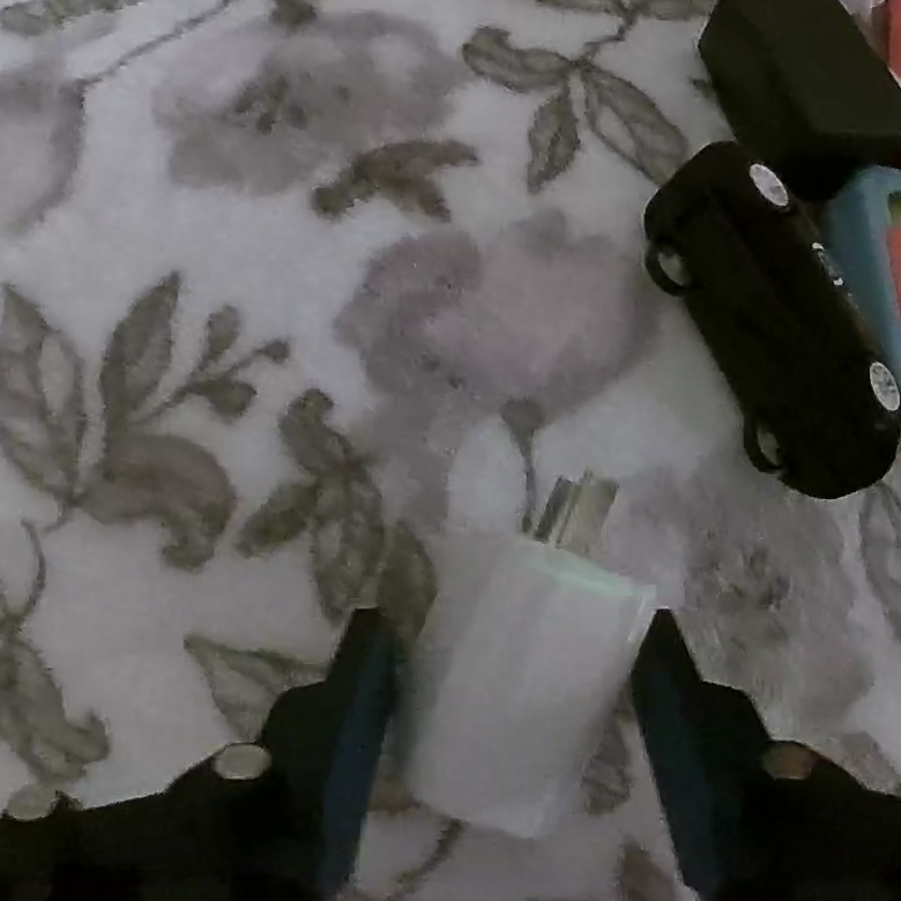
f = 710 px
For this image, determine the depth of the white plug adapter at (527, 689). Report lengths in inches.

approx. 4.0 inches

How wide does the hand have to open to take the white plug adapter at (527, 689) in inches?

approx. 1.3 inches

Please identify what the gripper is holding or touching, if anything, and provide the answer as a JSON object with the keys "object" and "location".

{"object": "white block-shaped item with metal prongs at one end", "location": "between the gripper's jaws"}

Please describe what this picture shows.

The picture shows a view from above of a floral-patterned fabric surface, with a white block-shaped item with metal prongs between two dark gripper jaws and a black toy car beside other objects at the upper right.

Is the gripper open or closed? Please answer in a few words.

The gripper is open.

